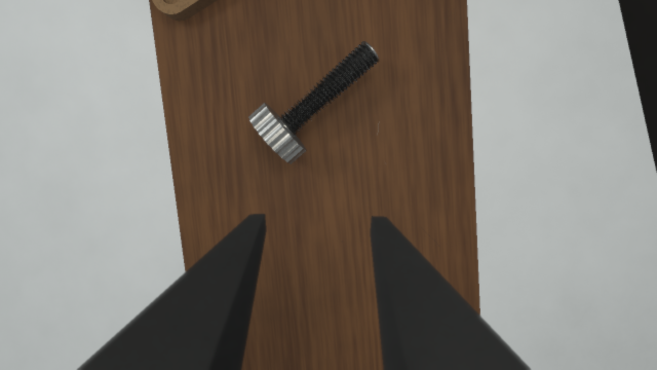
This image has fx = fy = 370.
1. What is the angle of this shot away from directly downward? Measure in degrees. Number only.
7
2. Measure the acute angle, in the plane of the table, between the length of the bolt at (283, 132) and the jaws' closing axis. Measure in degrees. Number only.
42
